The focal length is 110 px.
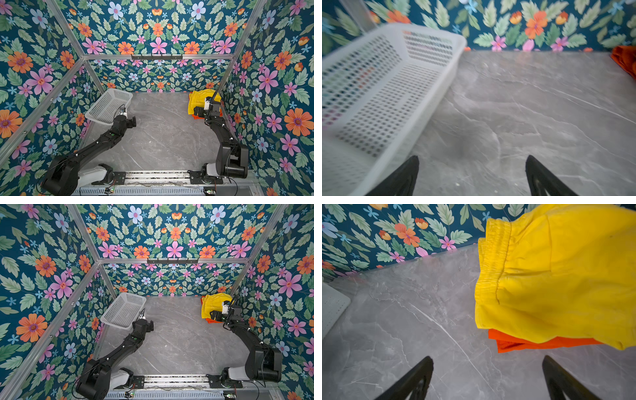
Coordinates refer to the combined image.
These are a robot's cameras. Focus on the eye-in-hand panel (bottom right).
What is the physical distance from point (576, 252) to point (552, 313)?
11.2 cm

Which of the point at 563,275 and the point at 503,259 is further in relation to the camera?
the point at 503,259

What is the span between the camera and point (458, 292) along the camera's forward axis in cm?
32.5

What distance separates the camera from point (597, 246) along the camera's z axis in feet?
0.58

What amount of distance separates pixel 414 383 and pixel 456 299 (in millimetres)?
256

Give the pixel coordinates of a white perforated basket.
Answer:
(332, 306)

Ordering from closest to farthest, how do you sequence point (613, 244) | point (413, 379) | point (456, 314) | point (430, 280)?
point (413, 379), point (613, 244), point (456, 314), point (430, 280)

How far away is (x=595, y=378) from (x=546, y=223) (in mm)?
267

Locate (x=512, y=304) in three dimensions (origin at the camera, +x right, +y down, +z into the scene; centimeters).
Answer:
(4.7, 1.0, 19.7)

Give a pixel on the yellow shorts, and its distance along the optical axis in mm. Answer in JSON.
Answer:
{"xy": [559, 280], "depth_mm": 181}

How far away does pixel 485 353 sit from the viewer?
241mm

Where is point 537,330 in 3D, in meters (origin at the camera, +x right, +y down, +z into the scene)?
(0.091, 0.053, 0.193)

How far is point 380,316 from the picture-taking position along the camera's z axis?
368 mm

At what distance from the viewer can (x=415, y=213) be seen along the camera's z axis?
33.3 centimetres

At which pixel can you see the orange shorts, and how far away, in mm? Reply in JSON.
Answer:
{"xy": [514, 343], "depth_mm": 227}

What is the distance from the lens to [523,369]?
8.37 inches

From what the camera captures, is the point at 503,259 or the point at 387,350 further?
the point at 387,350

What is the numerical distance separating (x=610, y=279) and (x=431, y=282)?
0.42 m

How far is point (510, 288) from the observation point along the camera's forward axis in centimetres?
19.2

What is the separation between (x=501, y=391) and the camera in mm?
208
